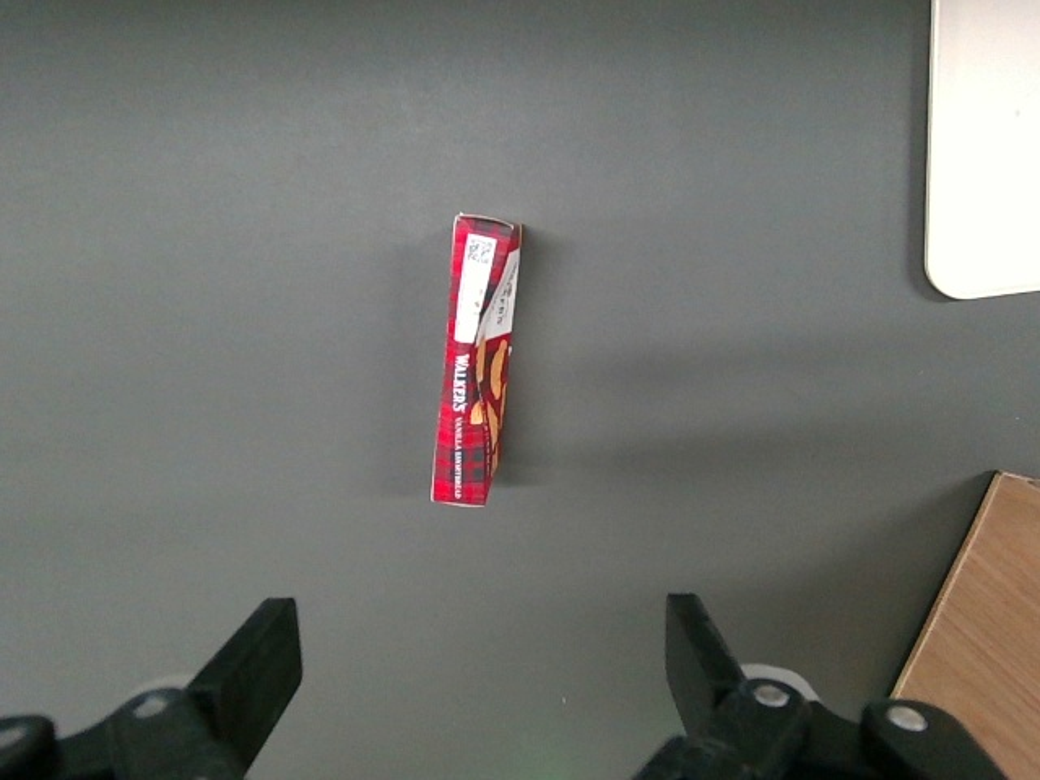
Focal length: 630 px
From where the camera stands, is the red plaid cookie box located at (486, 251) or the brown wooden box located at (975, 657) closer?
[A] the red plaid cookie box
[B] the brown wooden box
[A]
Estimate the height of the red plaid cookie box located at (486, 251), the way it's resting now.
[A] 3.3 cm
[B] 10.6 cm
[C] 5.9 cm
[B]
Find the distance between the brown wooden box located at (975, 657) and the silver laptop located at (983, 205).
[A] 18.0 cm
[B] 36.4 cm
[B]
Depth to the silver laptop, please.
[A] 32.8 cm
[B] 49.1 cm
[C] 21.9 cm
[B]
